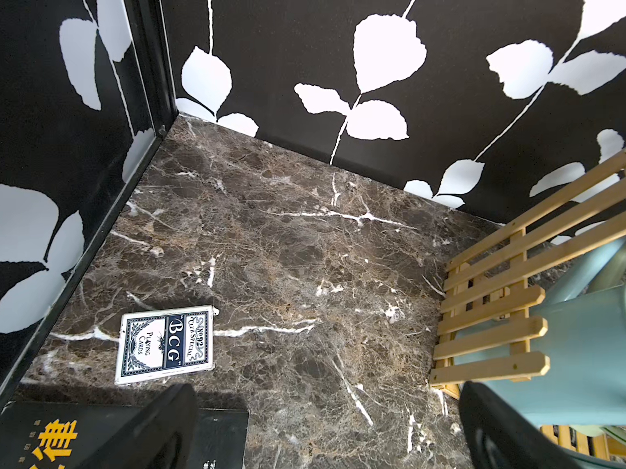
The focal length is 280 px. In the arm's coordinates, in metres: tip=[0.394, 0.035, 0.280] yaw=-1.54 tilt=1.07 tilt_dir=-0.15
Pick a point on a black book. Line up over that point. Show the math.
Black book: at (44, 438)
Where the gripper would land: (253, 417)
Offset right in the picture ≈ -0.175 m
Offset up in the picture ≈ -0.017 m
Picture right, in the arm's axes = (cos(yaw), sin(yaw)) = (cos(-1.54), sin(-1.54)) = (0.031, -1.000)
Picture up, in the arm's axes = (-sin(yaw), cos(yaw)) = (1.000, 0.031)
Move = offset right · picture right + offset up · picture up = -0.175 · (0.031, -1.000) + (-0.017) · (1.000, 0.031) = (-0.022, 0.174) m
New position = tip + move = (0.394, 0.035) + (-0.022, 0.174) = (0.372, 0.209) m
Distance to move = √((-0.022)² + 0.174²) = 0.175 m
Lined up before moving (within 0.02 m)? 0.175 ≥ 0.02, so no
